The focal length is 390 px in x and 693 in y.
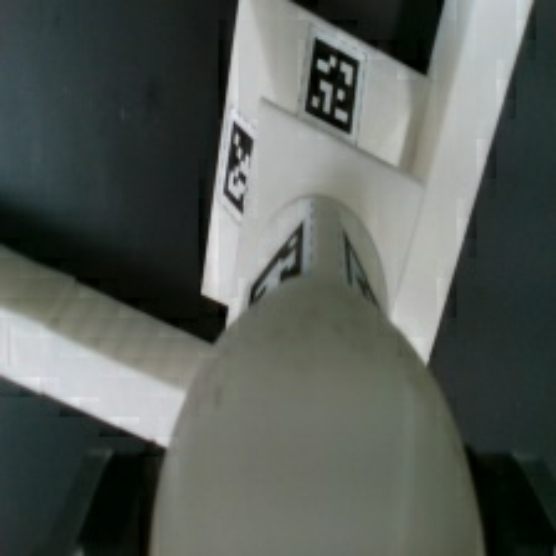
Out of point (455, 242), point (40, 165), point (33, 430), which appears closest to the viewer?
point (455, 242)

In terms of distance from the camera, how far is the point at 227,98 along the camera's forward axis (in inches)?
6.89

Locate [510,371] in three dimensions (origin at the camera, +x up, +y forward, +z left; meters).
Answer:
(-0.030, 0.213, -0.123)

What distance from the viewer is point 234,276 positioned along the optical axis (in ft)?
0.45

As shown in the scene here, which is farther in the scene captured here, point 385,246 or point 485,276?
point 485,276

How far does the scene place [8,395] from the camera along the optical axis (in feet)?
0.73

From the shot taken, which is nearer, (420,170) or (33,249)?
(420,170)

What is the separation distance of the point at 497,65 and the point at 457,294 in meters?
0.08

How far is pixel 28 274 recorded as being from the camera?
0.629 feet

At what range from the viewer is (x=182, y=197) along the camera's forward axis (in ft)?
0.64

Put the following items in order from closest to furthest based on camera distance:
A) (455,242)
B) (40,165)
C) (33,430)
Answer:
1. (455,242)
2. (40,165)
3. (33,430)

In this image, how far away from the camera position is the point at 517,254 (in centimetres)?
19.8

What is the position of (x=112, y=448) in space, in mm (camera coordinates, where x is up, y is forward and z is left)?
(-57, 230, 99)

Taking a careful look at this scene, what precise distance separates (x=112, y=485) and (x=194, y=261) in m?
0.12

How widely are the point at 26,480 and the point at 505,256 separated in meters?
0.28

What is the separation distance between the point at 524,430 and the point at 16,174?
0.920 feet

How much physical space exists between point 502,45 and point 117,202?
17.3 cm

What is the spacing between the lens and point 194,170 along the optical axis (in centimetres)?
19.2

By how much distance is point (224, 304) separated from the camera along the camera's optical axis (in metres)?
0.21

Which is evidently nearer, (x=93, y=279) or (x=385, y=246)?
(x=385, y=246)

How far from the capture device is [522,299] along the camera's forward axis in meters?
0.20

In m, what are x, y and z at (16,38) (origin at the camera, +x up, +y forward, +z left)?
(0.061, 0.179, 0.122)

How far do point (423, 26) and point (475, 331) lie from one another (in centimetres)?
9.5
